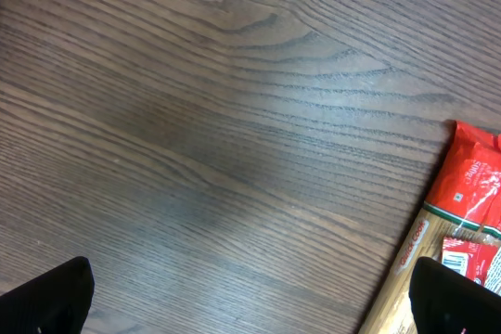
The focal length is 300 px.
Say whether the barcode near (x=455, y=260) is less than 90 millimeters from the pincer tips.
No
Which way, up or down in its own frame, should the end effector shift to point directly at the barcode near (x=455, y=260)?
Down
